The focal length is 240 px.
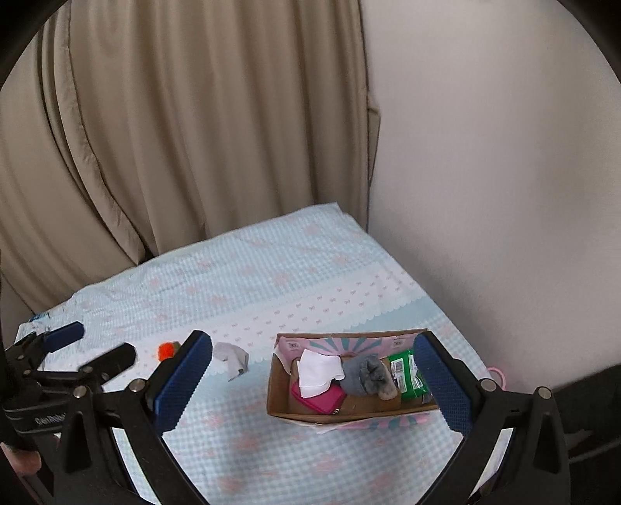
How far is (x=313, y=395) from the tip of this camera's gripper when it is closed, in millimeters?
345

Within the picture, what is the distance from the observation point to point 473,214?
0.521 metres

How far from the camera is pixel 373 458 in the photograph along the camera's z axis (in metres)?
0.341

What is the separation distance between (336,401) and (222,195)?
0.824 m

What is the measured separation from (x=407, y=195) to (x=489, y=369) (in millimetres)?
645

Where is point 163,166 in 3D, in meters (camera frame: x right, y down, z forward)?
(-0.533, -0.359, 0.694)

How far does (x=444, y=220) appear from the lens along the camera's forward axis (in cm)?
63.9

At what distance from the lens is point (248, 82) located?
611 millimetres

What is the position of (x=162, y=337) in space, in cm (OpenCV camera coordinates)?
(-44.3, 21.4, 59.1)

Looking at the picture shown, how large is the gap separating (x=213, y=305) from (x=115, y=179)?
0.659 metres

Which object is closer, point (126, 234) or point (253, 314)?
point (253, 314)

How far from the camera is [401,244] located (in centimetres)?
90.6

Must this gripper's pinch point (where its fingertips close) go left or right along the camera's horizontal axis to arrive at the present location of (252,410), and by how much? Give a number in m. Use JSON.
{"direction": "left", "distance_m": 0.128}

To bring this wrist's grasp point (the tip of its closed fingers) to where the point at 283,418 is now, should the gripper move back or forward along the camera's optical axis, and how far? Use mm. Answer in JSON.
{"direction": "forward", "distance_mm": 222}

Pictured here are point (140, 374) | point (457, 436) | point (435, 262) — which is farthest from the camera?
point (435, 262)

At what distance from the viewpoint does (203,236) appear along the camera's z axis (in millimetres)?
1017

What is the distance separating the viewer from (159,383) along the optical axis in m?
0.066

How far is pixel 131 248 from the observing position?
0.797 metres

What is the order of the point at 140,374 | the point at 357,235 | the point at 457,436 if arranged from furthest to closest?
the point at 357,235, the point at 140,374, the point at 457,436

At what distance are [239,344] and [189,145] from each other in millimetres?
694

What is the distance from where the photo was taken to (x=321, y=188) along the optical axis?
1024 millimetres

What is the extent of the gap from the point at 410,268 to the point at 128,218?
116.6 cm

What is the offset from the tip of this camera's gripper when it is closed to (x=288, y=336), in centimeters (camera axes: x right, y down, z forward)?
(-4.7, 11.0, 34.6)

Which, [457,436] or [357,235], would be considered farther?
[357,235]

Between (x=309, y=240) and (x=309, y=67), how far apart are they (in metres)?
0.664

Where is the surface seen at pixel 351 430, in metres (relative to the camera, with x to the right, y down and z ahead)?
(0.080, 0.330, 0.392)

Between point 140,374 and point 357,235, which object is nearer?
point 140,374
